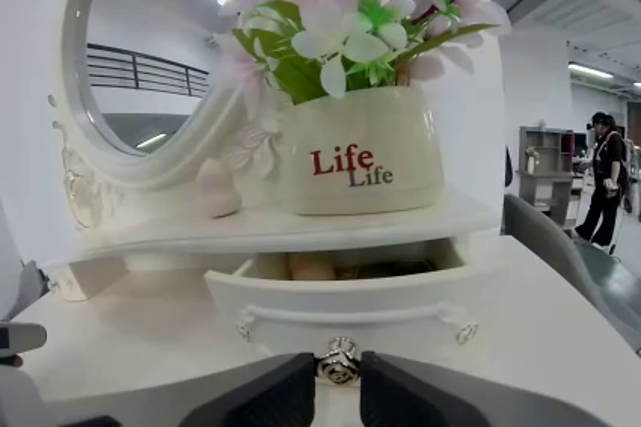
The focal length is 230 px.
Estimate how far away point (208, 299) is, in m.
0.247
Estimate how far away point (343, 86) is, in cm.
6.9
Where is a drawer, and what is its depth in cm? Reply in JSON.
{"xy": [427, 317], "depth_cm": 11.0}
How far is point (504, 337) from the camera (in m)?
0.140
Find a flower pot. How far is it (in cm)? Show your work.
Location: (359, 153)
Edges: (353, 92), (365, 212)
Apparent size = √((365 - 353)² + (212 - 92)²) = 121 px
True size ≈ 7.3 cm
Depth = focal length · true size / apparent size = 230 · 7.3 / 121 = 13.9 cm
